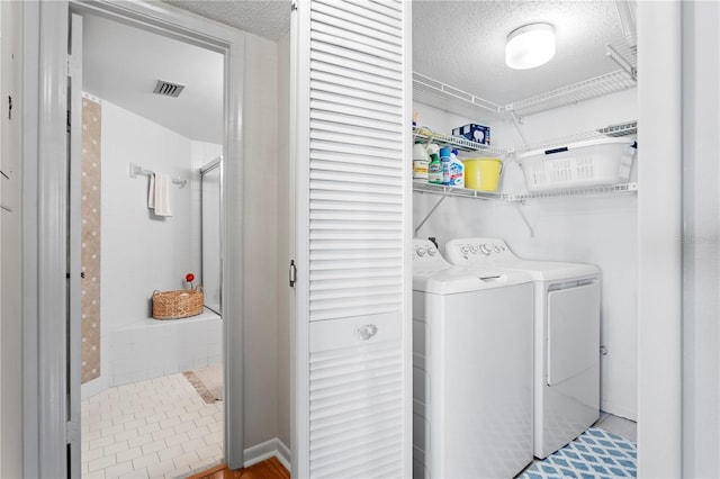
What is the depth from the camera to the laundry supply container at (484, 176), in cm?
250.6
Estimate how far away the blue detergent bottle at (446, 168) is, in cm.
224.6
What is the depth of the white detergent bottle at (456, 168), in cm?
227.7
